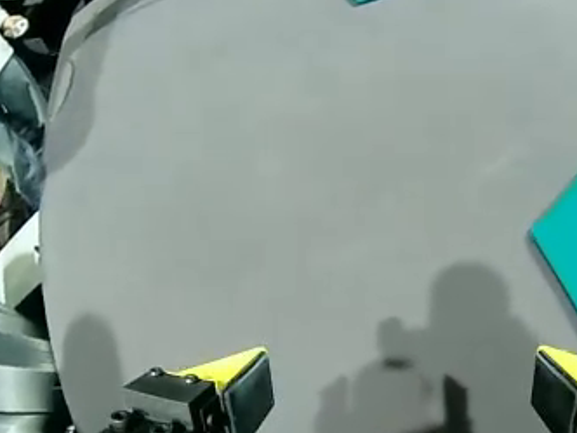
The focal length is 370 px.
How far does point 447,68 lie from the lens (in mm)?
389

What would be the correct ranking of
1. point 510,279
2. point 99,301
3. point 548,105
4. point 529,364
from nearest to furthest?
point 529,364 → point 510,279 → point 548,105 → point 99,301

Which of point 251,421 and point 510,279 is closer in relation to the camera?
point 251,421

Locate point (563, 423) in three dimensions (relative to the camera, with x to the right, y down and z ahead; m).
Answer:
(0.070, 0.058, 0.067)

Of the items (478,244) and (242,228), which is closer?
(478,244)

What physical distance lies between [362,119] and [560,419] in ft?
1.21

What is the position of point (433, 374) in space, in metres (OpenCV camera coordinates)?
(0.121, 0.141, 0.284)

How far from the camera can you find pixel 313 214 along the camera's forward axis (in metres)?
0.37

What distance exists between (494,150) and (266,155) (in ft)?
0.82

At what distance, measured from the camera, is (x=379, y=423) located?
285 millimetres

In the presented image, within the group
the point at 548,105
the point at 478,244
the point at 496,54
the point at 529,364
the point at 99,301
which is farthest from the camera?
the point at 99,301

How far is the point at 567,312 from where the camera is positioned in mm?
257

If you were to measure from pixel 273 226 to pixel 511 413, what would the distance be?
0.966 feet

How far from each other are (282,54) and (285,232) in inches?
10.01

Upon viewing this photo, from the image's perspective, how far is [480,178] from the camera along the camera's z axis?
0.33 metres

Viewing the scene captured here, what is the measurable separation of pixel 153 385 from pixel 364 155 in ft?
1.10

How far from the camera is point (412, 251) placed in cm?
32.9

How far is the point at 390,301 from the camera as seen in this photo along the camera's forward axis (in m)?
0.32

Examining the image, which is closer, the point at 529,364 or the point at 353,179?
the point at 529,364

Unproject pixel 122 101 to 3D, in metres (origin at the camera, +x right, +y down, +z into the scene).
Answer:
(-0.290, -0.185, 0.556)

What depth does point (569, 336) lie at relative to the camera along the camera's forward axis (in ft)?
0.82

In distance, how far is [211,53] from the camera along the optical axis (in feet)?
1.72

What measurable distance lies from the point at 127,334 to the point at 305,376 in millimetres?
227
